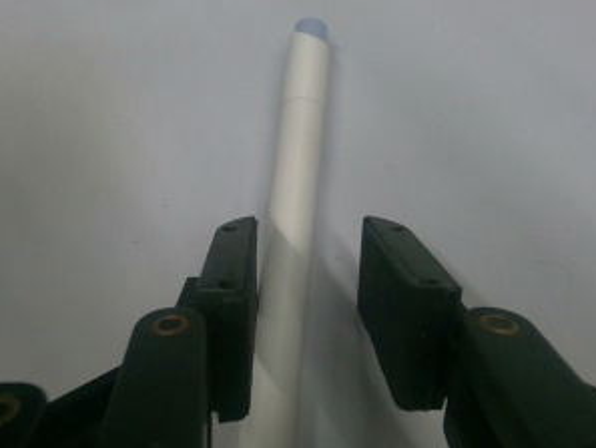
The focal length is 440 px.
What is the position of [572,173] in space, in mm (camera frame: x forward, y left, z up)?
(121, -72, 13)

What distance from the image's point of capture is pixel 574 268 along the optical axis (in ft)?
0.373

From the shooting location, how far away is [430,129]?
0.427ft

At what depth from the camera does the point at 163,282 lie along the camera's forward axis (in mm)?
125

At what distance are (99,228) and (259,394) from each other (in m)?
0.075

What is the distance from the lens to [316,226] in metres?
0.125

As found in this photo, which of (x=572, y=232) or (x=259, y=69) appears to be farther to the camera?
(x=259, y=69)

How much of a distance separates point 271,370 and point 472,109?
0.304 feet

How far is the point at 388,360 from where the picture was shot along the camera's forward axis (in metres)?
0.079

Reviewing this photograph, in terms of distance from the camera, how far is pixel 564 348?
0.108 m

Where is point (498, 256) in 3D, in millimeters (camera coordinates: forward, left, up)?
(117, -51, -8)

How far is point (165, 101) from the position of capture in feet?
0.475

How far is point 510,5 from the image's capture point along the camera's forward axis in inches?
5.50

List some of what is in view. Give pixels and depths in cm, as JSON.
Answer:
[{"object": "white pen", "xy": [293, 195], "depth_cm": 11.7}]

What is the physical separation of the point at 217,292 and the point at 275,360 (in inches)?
1.74

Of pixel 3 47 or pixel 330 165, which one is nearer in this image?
pixel 330 165

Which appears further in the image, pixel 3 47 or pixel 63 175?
pixel 3 47
